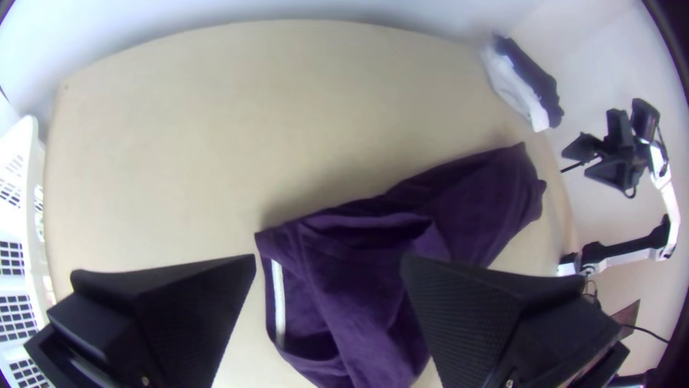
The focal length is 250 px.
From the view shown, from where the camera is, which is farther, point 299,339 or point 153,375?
point 299,339

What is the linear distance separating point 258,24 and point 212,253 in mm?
343

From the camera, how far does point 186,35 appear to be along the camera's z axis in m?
0.268

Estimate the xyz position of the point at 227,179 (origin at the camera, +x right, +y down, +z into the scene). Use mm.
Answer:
(-102, -19, 240)

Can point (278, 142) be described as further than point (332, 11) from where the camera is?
No

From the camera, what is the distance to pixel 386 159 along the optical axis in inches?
12.08

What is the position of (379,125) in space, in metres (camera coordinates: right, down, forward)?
(0.070, -0.099, 0.319)

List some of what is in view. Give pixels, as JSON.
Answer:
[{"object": "slotted white basket", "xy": [29, 140]}, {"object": "white band", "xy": [278, 302]}]

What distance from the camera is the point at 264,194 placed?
0.249 metres

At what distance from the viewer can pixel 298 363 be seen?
7.73 inches

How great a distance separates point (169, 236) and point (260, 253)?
0.315ft

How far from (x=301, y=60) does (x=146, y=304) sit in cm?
34.8

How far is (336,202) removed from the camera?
27.0 cm

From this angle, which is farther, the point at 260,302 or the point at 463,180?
the point at 463,180

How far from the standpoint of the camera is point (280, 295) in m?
0.220

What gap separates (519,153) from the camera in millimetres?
377

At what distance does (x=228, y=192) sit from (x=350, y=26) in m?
0.366

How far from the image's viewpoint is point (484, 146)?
1.296ft
